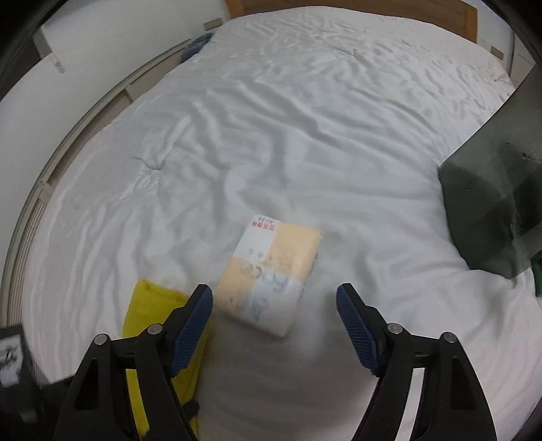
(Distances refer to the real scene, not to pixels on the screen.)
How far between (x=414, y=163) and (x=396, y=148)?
0.063 ft

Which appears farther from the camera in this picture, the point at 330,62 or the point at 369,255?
the point at 330,62

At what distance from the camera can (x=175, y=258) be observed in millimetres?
126

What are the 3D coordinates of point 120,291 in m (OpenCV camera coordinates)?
(-0.116, 0.043, 0.121)

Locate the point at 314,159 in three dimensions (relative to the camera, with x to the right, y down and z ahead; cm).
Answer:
(2.6, -5.2, 14.3)

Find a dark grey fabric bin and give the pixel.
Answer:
(488, 210)

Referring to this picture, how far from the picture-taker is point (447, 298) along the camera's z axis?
83 millimetres

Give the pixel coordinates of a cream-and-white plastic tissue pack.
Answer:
[271,274]

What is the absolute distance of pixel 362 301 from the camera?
87 millimetres

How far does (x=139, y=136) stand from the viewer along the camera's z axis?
23.5 cm

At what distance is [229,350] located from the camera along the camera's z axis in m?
0.104

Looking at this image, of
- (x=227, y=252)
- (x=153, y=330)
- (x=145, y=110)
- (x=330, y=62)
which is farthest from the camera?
(x=145, y=110)

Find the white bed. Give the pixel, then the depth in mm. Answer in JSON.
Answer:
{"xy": [304, 118], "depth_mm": 171}

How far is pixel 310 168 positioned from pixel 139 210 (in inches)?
5.71

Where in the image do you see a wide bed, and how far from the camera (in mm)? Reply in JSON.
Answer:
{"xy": [304, 136], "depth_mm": 158}

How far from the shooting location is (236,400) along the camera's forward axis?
0.294ft

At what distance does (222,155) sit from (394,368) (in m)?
0.179

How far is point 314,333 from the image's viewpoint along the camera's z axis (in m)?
0.095

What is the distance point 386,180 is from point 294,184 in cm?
6.2

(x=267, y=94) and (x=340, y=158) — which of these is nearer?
(x=340, y=158)

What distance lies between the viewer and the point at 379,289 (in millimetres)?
95
